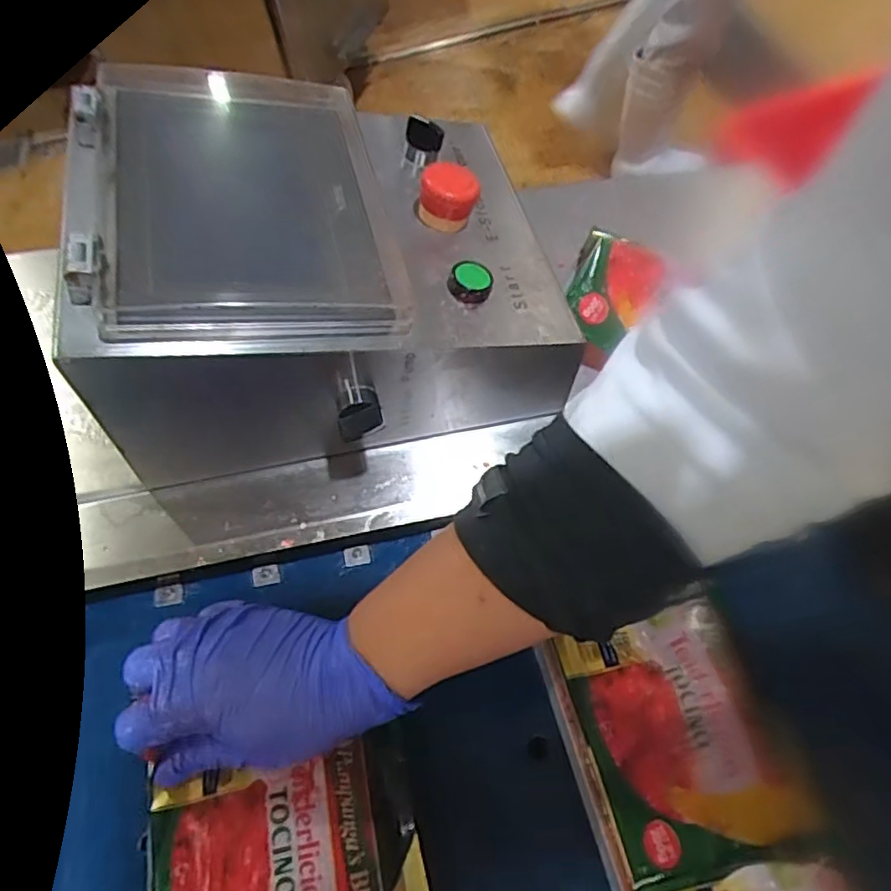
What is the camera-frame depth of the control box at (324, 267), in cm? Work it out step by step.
Edges: (52, 343), (582, 343)
Real size parallel to the image plane ~ 36.6 cm
Apparent size = 582 - 52 = 530 px
Focal length ~ 650 px
Depth = focal length * real size / apparent size = 650 * 36.6 / 530 = 44.9 cm
